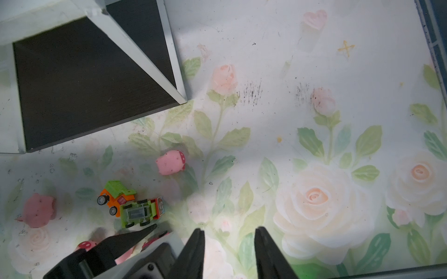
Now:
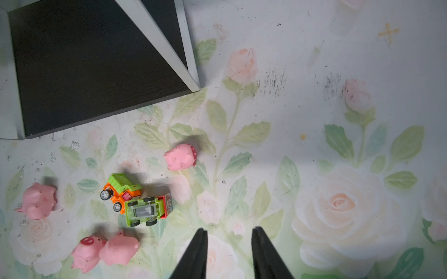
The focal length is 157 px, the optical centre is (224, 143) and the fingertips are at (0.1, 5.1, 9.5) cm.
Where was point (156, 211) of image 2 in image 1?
[149, 212]
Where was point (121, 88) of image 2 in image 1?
[116, 103]
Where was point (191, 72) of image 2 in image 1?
[179, 87]
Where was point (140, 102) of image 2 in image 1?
[133, 114]
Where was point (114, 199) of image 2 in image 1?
[110, 203]
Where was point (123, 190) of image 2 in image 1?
[118, 195]
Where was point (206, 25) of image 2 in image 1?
[191, 46]
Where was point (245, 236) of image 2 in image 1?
[232, 232]
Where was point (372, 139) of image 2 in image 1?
[339, 139]
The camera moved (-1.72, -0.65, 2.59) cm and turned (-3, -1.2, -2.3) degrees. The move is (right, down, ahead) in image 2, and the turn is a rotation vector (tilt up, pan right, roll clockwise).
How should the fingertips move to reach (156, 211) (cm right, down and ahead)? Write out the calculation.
Same point in image 1: (149, 212)
Lens distortion: small
Corrected for the turn = (149, 212) rotated by (3, 1.2, 2.3) degrees = (152, 199)
Shift in y = 199 − 211 = -12 px
Pixels from centre = 199 − 143 = 56 px
Depth = (focal length × move down − pixels from centre × move ahead) / shift = (157 × (-0.65) − 56 × 2.59) / (-12) = (-102.05 − 145.04) / (-12) = -247.09 / (-12) = 20.6 cm
Right of the camera ≈ -9.0 cm
Down from the camera ≈ 8.2 cm
From the fingertips = (right, down, depth) − fingertips = (-9.0, 8.2, 20.6) − (0.1, 5.1, 9.5) = (-9.1, 3.1, 11.1) cm
Between the fingers? no
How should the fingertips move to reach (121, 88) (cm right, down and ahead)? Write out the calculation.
Same point in image 1: (116, 103)
Lens distortion: small
Corrected for the turn = (116, 103) rotated by (3, 1.2, 2.3) degrees = (121, 90)
Shift in y = 90 − 88 = 2 px, too small to triangulate
Depth by eye ≈ 23.6 cm
Right of the camera ≈ -15.6 cm
Down from the camera ≈ -7.7 cm
From the fingertips = (right, down, depth) − fingertips = (-15.6, -7.7, 23.6) − (0.1, 5.1, 9.5) = (-15.7, -12.8, 14.1) cm
Between the fingers? no
